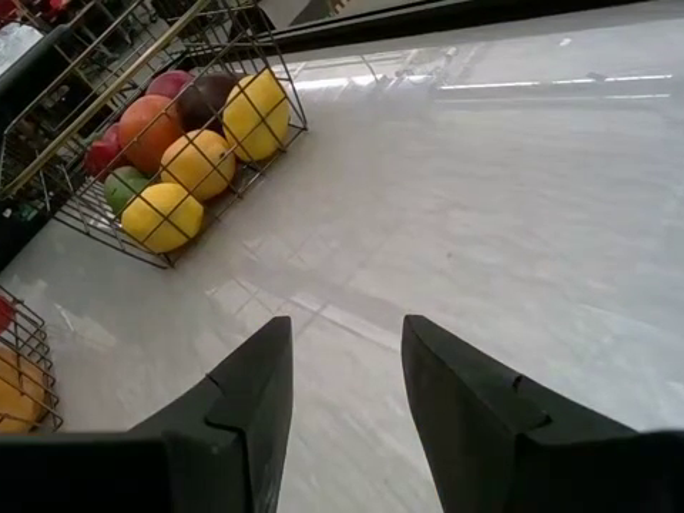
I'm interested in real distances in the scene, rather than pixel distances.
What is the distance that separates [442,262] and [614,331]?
0.078m

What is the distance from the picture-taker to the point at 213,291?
0.307 m

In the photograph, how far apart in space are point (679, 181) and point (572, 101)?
0.078 meters

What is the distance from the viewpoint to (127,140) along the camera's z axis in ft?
1.339

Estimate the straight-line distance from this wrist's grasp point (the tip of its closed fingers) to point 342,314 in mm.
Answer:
132

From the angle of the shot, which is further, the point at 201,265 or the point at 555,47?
the point at 201,265

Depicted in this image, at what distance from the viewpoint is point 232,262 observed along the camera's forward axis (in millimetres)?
317

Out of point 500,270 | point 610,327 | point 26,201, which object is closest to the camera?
point 610,327

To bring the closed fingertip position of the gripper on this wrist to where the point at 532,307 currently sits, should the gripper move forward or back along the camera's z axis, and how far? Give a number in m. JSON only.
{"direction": "forward", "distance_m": 0.085}

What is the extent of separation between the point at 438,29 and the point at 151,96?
0.263 metres

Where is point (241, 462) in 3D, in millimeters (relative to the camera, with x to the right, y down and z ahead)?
(-13, 26, 57)

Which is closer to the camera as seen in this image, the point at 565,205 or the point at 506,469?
the point at 506,469

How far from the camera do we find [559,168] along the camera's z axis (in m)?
0.231

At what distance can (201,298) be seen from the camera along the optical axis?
309 mm

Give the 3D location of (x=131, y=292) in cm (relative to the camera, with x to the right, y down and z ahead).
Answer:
(-17.2, 3.0, 36.2)

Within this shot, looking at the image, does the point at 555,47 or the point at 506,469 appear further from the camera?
the point at 555,47

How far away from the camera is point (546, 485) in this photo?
0.181 ft

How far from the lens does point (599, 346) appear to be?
17.3 centimetres

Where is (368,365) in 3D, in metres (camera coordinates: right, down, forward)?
(0.012, 0.050, 0.214)

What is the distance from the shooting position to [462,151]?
0.272m

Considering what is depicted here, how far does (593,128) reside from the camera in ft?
0.774

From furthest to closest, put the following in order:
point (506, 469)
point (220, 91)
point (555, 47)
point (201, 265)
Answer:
point (220, 91)
point (201, 265)
point (555, 47)
point (506, 469)

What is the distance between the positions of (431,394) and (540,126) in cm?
21.1

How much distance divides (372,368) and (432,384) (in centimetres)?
12.8

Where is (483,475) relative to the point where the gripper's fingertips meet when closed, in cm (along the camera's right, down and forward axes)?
(2.1, 1.3, -4.0)

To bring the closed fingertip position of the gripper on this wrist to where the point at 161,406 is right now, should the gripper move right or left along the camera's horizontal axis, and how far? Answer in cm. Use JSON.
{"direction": "left", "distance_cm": 10.7}

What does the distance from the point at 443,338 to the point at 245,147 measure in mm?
295
